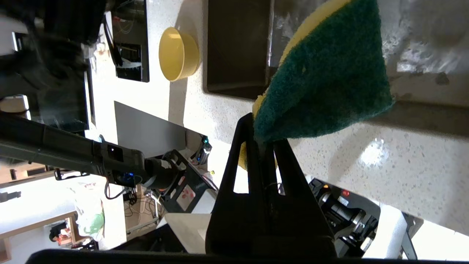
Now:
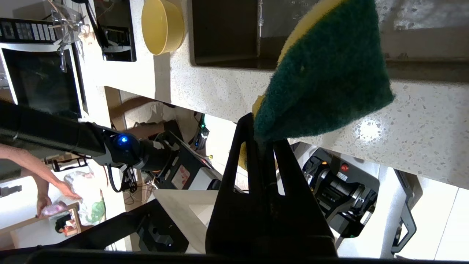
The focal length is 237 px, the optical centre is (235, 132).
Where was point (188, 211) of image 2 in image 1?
[197, 236]
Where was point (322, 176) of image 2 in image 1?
[323, 200]
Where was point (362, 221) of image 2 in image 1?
[362, 247]
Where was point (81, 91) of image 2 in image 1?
[91, 104]
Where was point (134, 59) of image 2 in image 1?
[146, 79]
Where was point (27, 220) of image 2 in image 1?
[22, 227]
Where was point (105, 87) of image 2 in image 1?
[115, 102]
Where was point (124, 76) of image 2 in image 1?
[137, 95]
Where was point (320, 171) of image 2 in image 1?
[322, 194]
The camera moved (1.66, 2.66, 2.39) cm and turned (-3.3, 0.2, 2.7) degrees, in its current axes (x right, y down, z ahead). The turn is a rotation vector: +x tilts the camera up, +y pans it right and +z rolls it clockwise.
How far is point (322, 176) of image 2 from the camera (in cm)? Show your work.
In image 1: (323, 200)
Lens distortion: small
Without the rotation = (323, 200) rotated by (3.3, -0.2, -2.7) degrees = (324, 181)
Parallax in y = 181 − 176 = 5 px, too small to triangulate
Depth by eye ≈ 105.9 cm
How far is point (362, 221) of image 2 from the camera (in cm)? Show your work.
In image 1: (362, 247)
Lens distortion: small
Without the rotation = (362, 247) rotated by (3.3, -0.2, -2.7) degrees = (363, 225)
Parallax in y = 225 − 221 = 4 px, too small to triangulate
Depth by eye ≈ 99.0 cm
